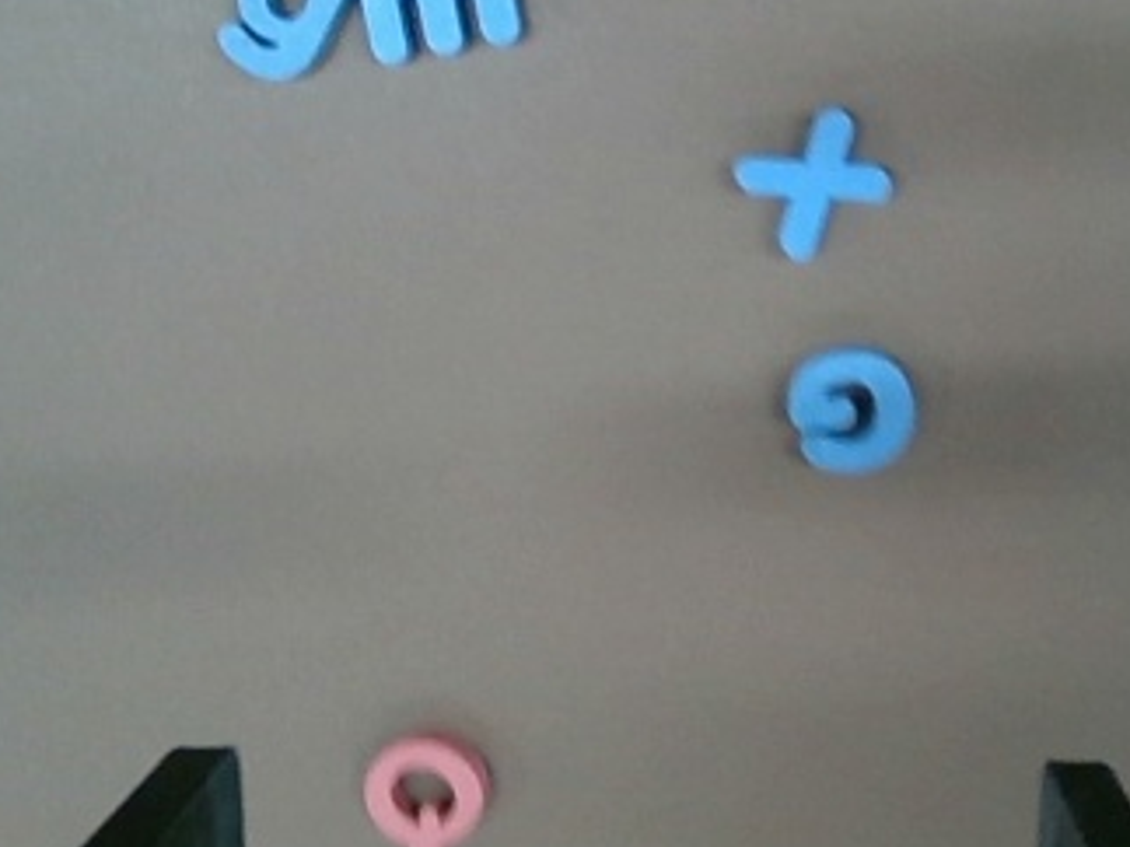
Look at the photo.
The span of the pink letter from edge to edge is 3.4 cm.
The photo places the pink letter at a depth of 37.8 cm.
